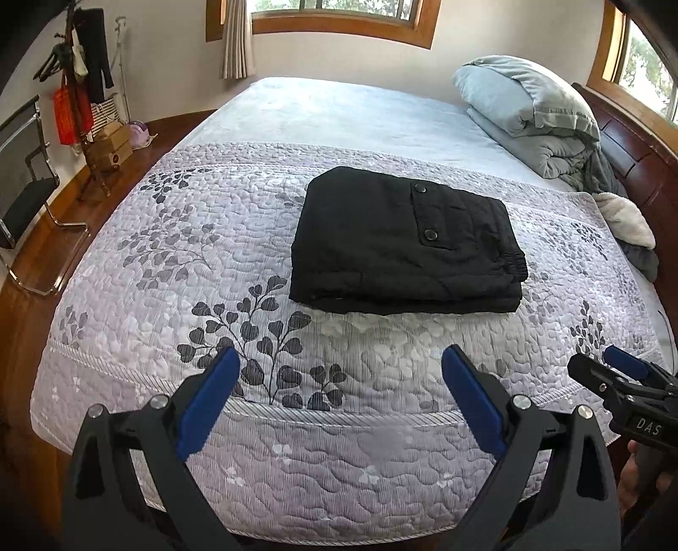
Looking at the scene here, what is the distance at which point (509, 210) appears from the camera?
1.703 feet

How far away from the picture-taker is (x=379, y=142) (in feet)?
2.132

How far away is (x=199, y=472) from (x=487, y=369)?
33.9cm

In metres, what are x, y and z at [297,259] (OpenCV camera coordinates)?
(-0.048, -0.022, 0.290)

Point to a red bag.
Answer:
[67,115]

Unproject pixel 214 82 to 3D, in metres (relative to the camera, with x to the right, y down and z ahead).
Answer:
(-0.928, -1.452, 1.344)

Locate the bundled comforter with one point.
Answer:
(538, 110)

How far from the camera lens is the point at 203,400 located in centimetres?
7.6

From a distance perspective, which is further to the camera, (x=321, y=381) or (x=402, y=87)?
(x=402, y=87)

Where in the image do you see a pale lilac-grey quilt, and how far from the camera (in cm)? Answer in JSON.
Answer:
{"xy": [169, 296], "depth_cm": 27.1}

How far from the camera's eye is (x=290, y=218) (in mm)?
389

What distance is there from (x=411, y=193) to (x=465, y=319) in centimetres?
18.3

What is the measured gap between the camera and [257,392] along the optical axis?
0.752 feet

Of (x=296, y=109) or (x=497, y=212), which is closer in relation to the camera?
(x=497, y=212)

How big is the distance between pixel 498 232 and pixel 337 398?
306mm

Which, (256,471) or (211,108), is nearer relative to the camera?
(256,471)

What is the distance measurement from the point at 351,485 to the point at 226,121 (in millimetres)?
945

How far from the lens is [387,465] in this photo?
7.80 inches

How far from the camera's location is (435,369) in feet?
0.858

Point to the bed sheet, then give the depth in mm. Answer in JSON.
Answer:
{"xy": [339, 114], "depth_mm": 771}

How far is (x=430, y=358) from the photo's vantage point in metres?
0.269
